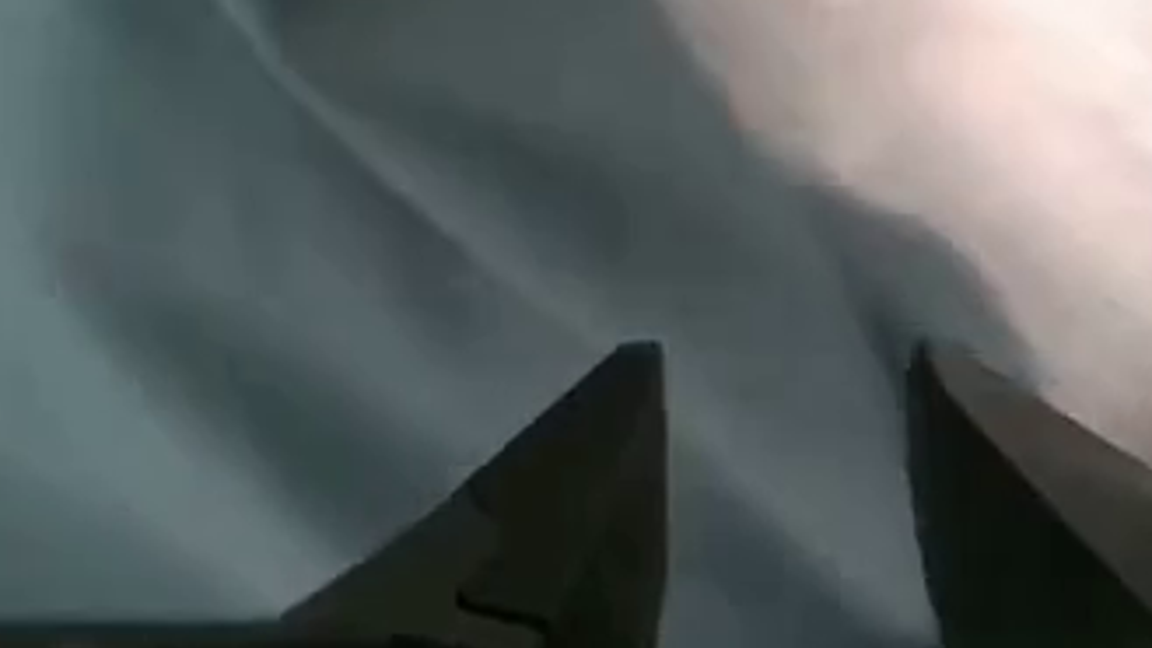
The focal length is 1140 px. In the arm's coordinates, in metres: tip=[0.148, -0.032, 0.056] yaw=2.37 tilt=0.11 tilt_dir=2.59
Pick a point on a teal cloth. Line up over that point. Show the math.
Teal cloth: at (78, 169)
Going straight down, the gripper lands at: (696, 172)
Error right in the picture ~ -0.093 m
Error up in the picture ~ 0.002 m
Picture right, in the arm's axes = (cos(yaw), sin(yaw)) = (cos(2.37), sin(2.37)) = (-0.717, 0.697)
Picture up, in the arm's axes = (-sin(yaw), cos(yaw)) = (-0.697, -0.717)
Move = error right * picture right + error up * picture up = -0.093 * (-0.717, 0.697) + 0.002 * (-0.697, -0.717) = (0.065, -0.066) m
Goal = tip + move = (0.148, -0.032) + (0.065, -0.066) = (0.213, -0.098) m
Distance to move = sqrt(0.065**2 + (-0.066)**2) = 0.093 m
Lined up to begin with (within 0.02 m)? 0.093 >= 0.02, so no
